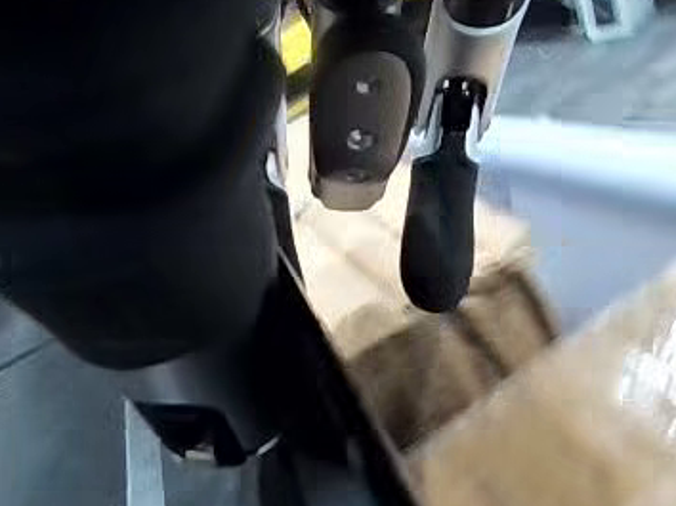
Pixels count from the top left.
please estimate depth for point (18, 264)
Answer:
Estimated at 0.051m.
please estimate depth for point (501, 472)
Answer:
Estimated at 0.112m.
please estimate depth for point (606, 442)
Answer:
Estimated at 0.111m.
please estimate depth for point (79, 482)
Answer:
Estimated at 0.145m.
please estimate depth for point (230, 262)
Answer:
Estimated at 0.060m.
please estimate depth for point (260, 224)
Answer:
Estimated at 0.062m.
